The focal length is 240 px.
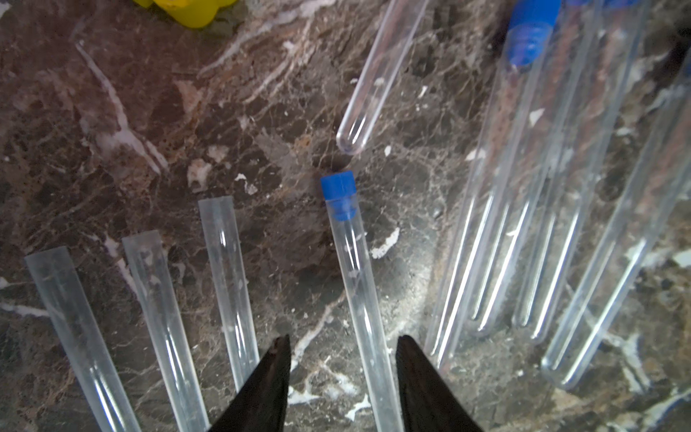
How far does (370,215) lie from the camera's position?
0.122m

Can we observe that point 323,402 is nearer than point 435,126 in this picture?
No

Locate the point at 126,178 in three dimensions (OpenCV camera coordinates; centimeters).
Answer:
(-11.4, -1.6, 12.9)

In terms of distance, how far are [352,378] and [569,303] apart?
4.65 inches

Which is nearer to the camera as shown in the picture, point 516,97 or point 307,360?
point 516,97

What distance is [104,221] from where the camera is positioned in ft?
0.440

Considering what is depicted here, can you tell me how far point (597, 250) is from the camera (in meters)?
0.116

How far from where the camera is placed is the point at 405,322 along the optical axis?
129mm

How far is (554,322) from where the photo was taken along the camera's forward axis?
0.123 m

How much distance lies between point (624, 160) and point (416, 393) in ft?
0.437

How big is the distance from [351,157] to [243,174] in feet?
0.183

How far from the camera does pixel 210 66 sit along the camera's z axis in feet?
0.385

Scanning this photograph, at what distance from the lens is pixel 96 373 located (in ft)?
0.483

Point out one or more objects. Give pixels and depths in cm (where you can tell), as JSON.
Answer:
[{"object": "blue stopper", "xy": [338, 194], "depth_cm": 10.7}, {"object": "clear test tube", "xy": [359, 292]}]

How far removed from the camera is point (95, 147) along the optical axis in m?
0.128

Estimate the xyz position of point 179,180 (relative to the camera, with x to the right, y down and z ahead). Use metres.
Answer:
(-0.084, -0.015, 0.127)

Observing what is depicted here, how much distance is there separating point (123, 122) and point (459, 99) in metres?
0.166
